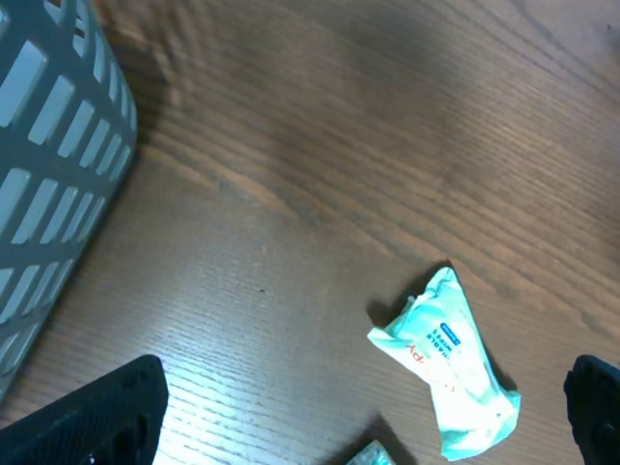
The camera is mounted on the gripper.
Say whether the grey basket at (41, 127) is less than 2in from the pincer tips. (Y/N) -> N.
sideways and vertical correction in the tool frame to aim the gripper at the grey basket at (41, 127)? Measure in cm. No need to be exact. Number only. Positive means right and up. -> -10, 4
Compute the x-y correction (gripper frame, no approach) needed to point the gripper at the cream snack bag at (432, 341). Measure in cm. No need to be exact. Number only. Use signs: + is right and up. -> 5, -11
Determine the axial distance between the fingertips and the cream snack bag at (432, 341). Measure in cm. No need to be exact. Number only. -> 15
